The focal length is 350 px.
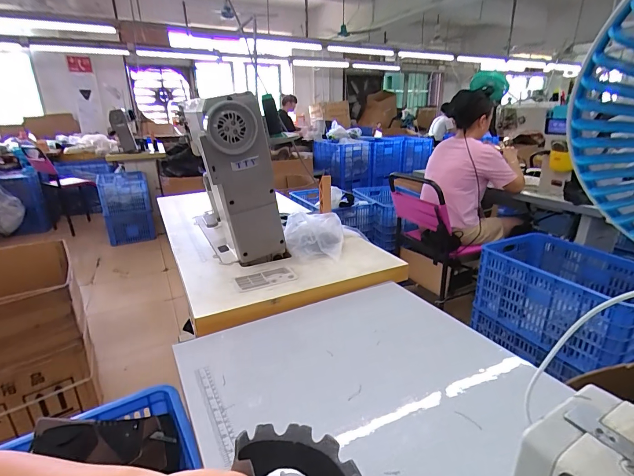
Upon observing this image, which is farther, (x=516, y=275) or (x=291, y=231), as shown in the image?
(x=516, y=275)

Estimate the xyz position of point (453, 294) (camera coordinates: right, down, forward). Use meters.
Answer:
(0.752, 0.313, 1.911)

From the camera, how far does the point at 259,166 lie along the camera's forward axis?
2.752 ft

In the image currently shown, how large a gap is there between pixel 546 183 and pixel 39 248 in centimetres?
259.8

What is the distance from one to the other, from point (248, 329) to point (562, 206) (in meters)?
1.720

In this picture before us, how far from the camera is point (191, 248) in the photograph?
3.492 ft

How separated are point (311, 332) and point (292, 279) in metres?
0.187

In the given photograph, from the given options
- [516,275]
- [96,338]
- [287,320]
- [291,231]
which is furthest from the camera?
[96,338]

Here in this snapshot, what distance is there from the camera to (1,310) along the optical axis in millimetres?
1158

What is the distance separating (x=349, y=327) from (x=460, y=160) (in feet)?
4.771

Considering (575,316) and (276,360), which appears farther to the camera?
(575,316)

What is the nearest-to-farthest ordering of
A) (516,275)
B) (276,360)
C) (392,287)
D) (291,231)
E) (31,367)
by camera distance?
1. (276,360)
2. (392,287)
3. (291,231)
4. (31,367)
5. (516,275)

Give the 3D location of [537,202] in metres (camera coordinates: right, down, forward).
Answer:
(1.151, -0.187, 1.816)

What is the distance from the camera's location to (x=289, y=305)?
0.785 meters

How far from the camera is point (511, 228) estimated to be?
190.4 cm

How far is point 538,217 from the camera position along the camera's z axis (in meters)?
1.987

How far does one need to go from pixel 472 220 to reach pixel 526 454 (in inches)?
71.22

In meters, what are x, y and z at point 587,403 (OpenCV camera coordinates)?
(0.186, 0.113, 0.238)

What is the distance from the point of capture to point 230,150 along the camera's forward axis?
2.579ft

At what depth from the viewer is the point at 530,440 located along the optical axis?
219 mm

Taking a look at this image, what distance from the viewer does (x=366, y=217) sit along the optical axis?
2383 mm

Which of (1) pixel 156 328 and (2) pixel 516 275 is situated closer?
(2) pixel 516 275

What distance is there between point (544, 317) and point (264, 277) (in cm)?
119.1
